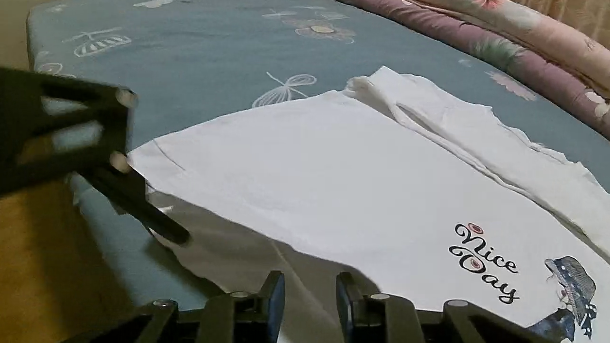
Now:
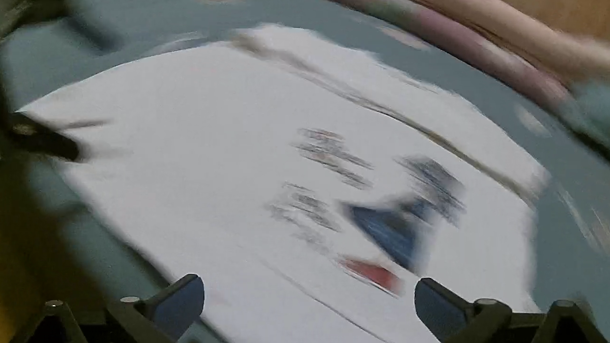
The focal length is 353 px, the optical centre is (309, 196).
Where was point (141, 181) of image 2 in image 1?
hidden
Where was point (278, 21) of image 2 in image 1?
[390, 64]
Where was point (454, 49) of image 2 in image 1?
[558, 99]
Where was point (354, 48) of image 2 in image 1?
[471, 100]
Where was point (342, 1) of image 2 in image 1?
[445, 39]
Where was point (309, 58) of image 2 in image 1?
[433, 116]
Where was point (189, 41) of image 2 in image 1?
[300, 86]
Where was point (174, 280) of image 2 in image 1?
out of view
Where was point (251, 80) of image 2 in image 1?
[379, 146]
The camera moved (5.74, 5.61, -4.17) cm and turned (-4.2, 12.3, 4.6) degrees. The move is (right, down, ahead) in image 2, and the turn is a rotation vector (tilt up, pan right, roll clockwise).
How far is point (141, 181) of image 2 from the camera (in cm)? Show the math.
Match in image 1: hidden, so can't triangulate
Depth by eye ≈ 23.4 cm
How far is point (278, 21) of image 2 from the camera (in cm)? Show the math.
Match in image 1: (390, 64)
Lens distortion: too large to triangulate
Depth by eye ≈ 63.0 cm
